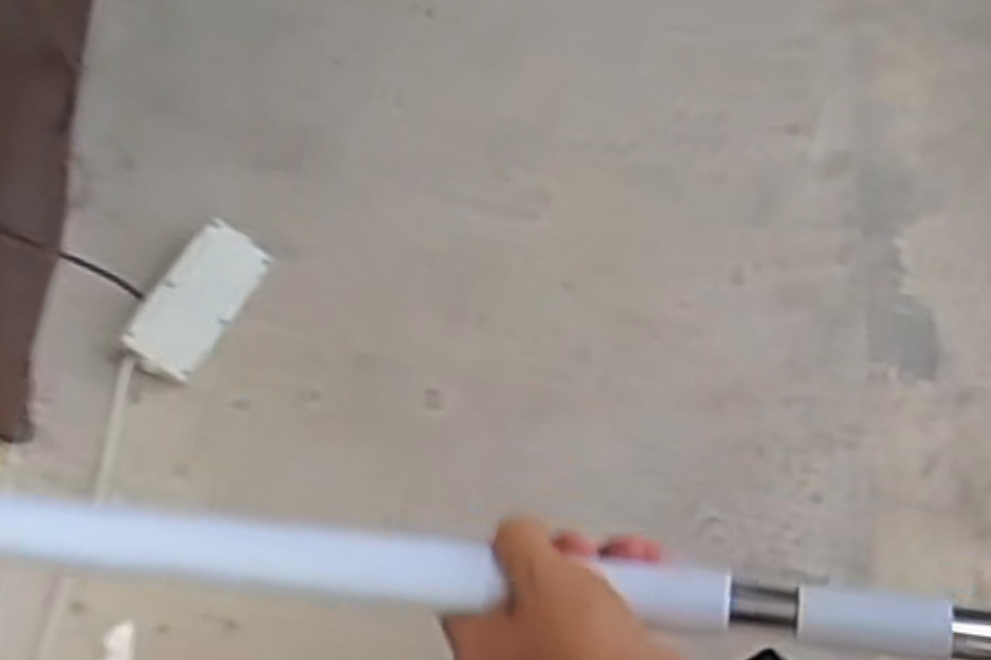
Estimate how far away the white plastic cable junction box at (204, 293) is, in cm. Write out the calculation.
Endpoints: (243, 232), (144, 373)
Physical span ≈ 21.5 cm
Span in the image = √((243 - 144)² + (373 - 232)²) = 172 px
Focal length ≈ 1250 px
Distance = focal length · physical span / span in the image = 1250 · 21.5 / 172 = 156.2 cm
